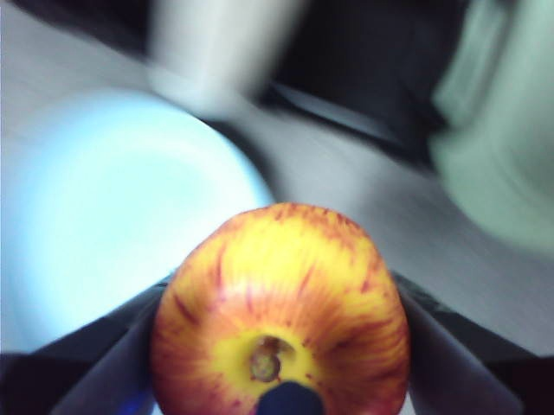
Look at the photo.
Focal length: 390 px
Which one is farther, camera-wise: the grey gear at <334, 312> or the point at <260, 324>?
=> This photo doesn't show any grey gear.
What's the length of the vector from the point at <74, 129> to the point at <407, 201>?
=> ~0.246 metres
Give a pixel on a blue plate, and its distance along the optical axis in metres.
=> <113, 208>, 0.286 metres
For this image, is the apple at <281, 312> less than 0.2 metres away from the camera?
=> yes
